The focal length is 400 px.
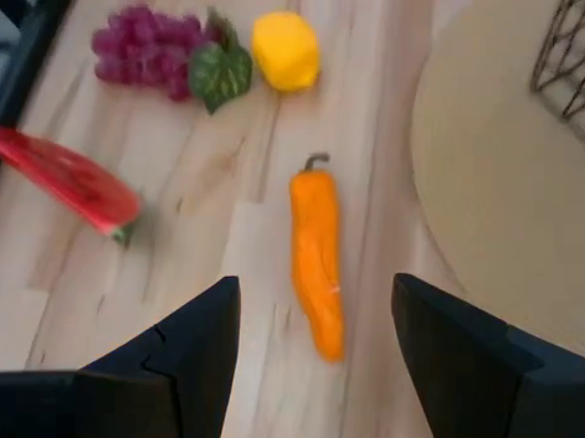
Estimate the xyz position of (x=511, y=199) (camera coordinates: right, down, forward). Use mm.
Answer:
(147, -13, 275)

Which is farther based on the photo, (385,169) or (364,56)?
(364,56)

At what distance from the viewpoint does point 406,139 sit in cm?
30.3

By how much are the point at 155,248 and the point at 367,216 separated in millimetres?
159

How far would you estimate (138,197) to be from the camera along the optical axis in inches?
11.41

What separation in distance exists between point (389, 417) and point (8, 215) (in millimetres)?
337

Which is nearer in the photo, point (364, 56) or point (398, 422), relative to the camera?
point (398, 422)

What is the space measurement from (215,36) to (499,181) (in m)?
0.236

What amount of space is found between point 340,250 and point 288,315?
2.27 inches

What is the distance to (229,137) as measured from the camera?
0.327m

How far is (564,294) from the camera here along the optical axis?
25.0 centimetres

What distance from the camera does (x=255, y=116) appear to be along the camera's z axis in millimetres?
330

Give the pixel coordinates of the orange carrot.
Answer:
(318, 258)

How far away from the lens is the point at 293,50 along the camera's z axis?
0.297 metres

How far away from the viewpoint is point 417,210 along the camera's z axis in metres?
0.284

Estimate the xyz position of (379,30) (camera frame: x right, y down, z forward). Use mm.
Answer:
(73, -159, 342)

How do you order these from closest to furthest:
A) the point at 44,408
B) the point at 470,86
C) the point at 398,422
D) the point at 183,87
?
the point at 44,408 < the point at 398,422 < the point at 470,86 < the point at 183,87

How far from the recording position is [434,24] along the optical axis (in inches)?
13.20
